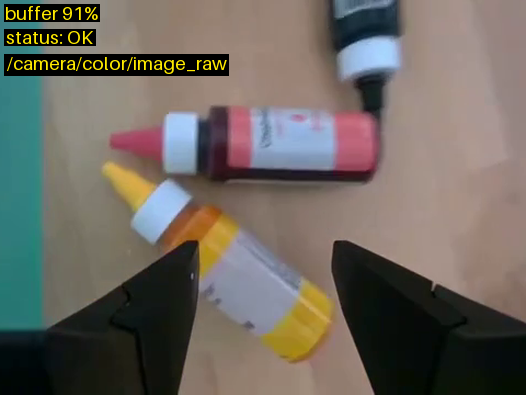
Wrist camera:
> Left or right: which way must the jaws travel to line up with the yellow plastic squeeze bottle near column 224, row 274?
Left, no doubt.
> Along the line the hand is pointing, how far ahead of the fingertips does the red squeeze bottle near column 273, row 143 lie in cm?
About 5.4 cm, forward only.
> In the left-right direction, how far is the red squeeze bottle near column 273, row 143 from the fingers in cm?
Just about 0.4 cm to the right.
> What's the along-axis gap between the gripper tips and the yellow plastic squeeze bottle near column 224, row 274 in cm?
The yellow plastic squeeze bottle near column 224, row 274 is 3.1 cm ahead.
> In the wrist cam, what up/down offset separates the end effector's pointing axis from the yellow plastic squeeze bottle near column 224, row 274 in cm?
Around 2.7 cm down, I think.
